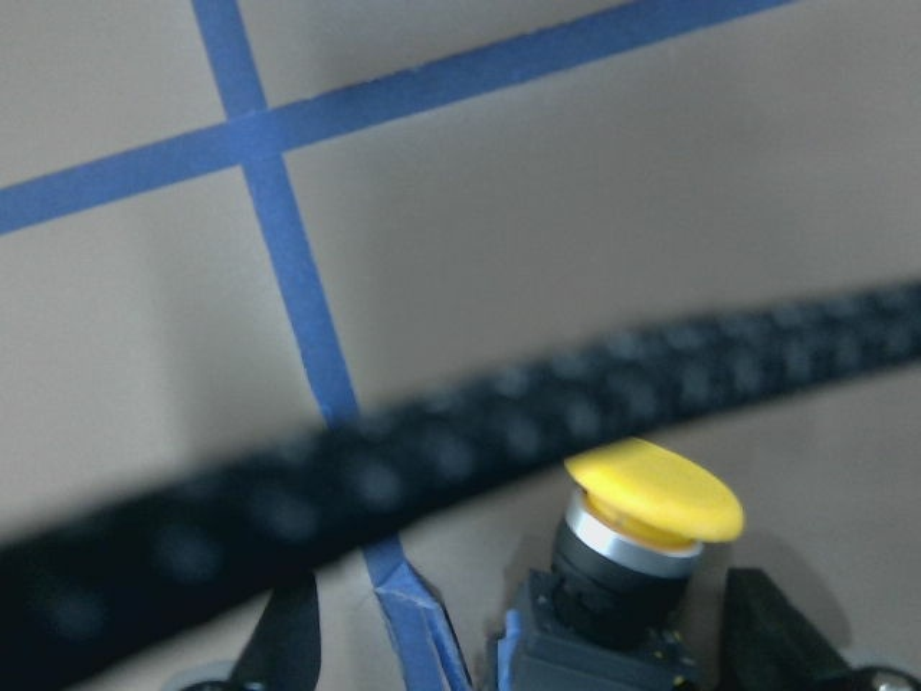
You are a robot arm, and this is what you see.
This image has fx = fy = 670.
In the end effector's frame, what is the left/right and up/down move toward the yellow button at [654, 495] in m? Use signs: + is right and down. [0.03, -0.03]
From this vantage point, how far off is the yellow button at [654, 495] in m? 0.13
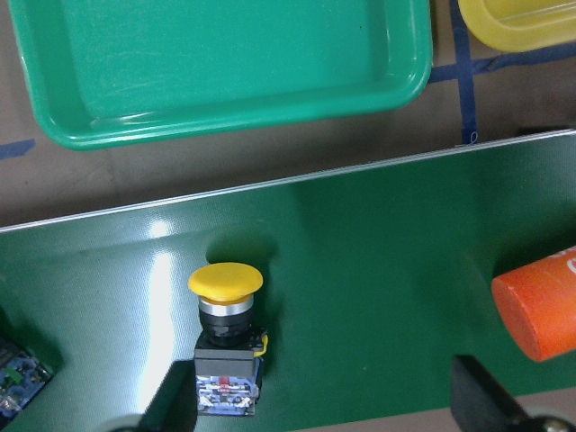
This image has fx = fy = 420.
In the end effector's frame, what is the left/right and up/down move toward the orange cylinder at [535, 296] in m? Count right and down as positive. [0.11, -0.01]
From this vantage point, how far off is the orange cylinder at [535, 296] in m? 0.20
